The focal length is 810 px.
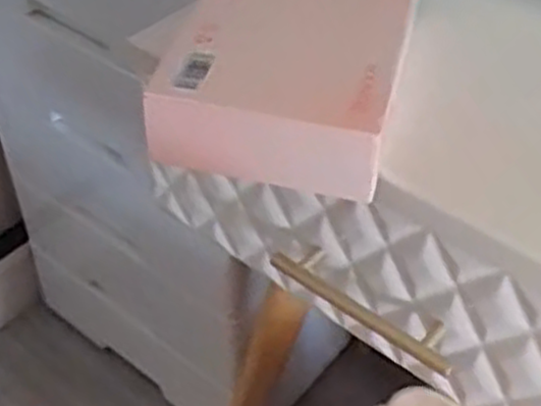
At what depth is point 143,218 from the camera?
43.55 inches

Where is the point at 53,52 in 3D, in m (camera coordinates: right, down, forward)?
(-0.239, -0.165, 0.886)

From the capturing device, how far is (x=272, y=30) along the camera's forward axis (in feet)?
1.620

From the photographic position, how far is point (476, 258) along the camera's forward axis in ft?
1.488

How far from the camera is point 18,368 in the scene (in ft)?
4.073

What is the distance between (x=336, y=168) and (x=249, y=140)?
0.164 ft

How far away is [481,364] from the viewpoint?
1.667 feet

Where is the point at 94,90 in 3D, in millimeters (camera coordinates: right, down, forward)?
(-202, -129, 922)

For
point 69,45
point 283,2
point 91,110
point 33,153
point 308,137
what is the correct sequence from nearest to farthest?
point 308,137, point 283,2, point 69,45, point 91,110, point 33,153

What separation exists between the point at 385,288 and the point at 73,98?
21.56 inches

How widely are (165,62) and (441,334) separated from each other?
236mm

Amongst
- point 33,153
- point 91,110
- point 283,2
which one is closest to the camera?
point 283,2

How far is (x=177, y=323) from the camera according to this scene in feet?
3.891

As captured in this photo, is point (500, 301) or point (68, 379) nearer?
point (500, 301)

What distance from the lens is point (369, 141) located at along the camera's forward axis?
417mm

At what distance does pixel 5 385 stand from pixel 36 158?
1.249 feet

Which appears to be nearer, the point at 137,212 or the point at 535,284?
the point at 535,284

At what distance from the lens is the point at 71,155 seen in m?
1.055

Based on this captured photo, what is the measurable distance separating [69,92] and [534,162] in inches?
21.95

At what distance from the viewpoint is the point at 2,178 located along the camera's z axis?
1295 mm

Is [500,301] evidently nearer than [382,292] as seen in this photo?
Yes

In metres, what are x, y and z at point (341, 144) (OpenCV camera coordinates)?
(0.037, -0.031, 0.420)

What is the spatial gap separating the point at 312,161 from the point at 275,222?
144 mm
